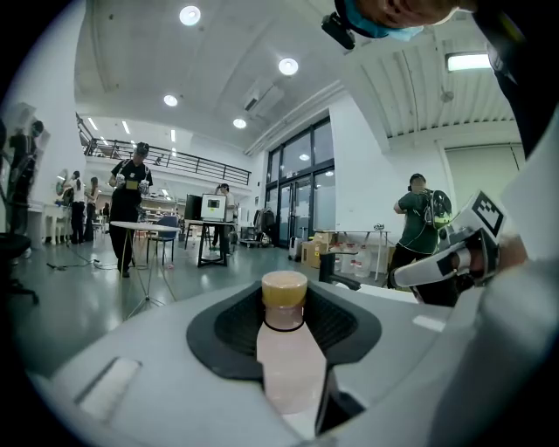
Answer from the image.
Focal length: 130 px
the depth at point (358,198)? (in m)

Around 2.522m.

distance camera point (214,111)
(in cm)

The camera is 407.5cm from point (214,111).

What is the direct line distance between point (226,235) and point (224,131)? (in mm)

I'd say 5438mm.

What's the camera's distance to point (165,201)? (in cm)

Roughly 462.5cm.

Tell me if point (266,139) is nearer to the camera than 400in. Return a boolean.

True

